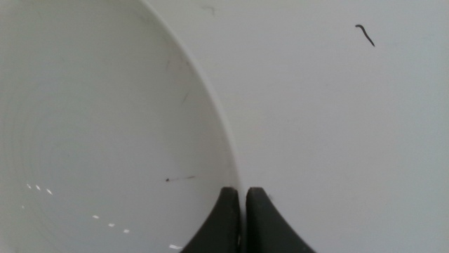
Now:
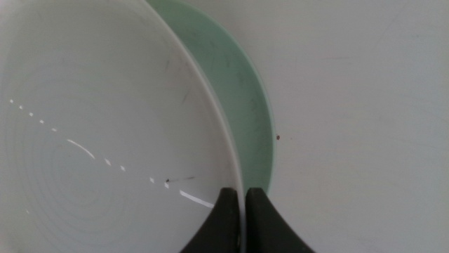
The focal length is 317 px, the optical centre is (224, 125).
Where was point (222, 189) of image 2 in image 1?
on the gripper
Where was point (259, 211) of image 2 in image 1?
on the gripper
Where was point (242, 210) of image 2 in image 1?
on the gripper
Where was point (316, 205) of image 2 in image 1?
out of view
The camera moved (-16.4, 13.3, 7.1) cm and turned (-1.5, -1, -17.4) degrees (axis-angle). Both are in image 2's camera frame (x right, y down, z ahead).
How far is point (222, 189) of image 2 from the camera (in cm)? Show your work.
Same point in image 1: it moves with the camera, so can't triangulate
Estimated depth ≈ 11.5 cm
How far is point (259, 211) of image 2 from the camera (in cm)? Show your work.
Same point in image 1: it moves with the camera, so can't triangulate
Estimated depth ≈ 9.5 cm
